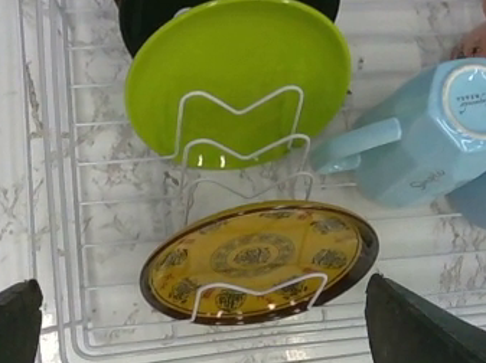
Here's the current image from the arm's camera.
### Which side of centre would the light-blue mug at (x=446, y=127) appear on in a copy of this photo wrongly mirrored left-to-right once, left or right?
left

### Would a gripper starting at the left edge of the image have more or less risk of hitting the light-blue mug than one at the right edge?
less

